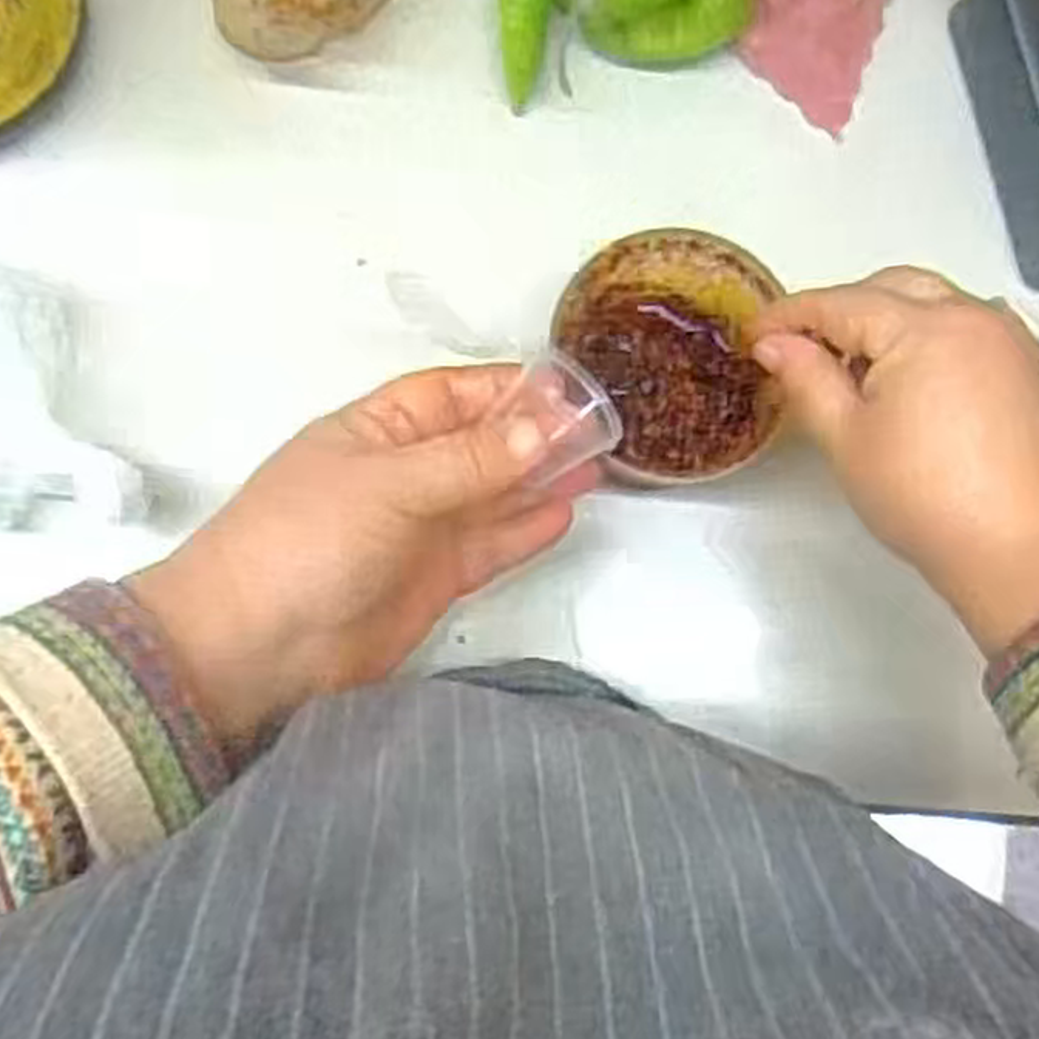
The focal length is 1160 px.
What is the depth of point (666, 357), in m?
0.408
